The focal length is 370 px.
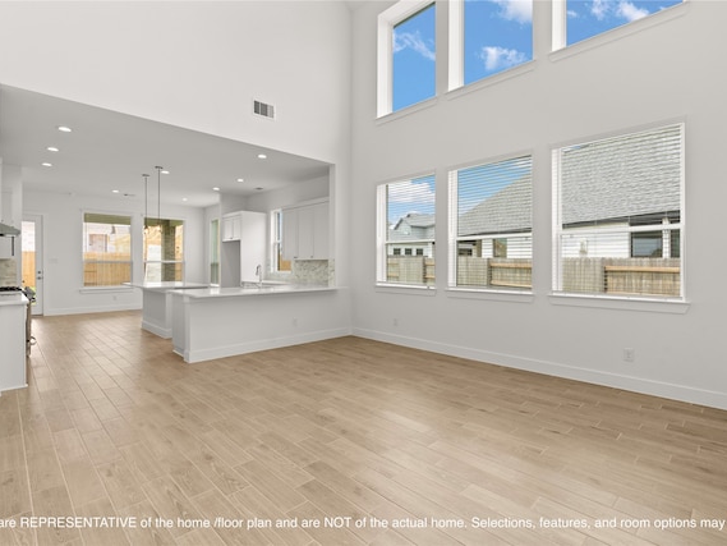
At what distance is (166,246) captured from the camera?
33.6 feet

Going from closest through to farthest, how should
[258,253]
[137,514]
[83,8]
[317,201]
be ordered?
[137,514] → [83,8] → [317,201] → [258,253]

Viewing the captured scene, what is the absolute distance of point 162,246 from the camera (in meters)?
10.2

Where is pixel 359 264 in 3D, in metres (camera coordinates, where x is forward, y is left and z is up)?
(6.21, 0.07, 0.15)

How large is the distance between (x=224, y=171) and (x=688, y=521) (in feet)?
22.0

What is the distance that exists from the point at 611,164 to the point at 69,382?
5.83m

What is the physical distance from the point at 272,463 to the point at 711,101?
176 inches

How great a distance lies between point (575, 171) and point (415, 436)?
10.5 feet

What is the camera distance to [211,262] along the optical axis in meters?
10.5

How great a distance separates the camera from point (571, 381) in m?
3.88

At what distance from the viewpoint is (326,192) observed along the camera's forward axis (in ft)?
22.9

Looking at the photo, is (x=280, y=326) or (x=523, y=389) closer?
(x=523, y=389)

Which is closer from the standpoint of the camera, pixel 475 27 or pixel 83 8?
pixel 83 8

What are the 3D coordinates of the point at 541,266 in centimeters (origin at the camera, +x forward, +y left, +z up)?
(422, -198, 7)

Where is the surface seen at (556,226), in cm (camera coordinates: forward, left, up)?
(414, -211, 50)

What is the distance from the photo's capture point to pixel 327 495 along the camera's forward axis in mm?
1931

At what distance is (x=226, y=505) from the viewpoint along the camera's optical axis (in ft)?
5.99

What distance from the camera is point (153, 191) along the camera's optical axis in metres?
8.07

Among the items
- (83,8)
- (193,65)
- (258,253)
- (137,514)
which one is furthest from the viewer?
(258,253)

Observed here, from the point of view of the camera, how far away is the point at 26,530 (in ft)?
5.31

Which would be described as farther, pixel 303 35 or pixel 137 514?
pixel 303 35

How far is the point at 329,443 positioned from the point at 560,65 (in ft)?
14.4

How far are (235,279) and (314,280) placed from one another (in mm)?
2747
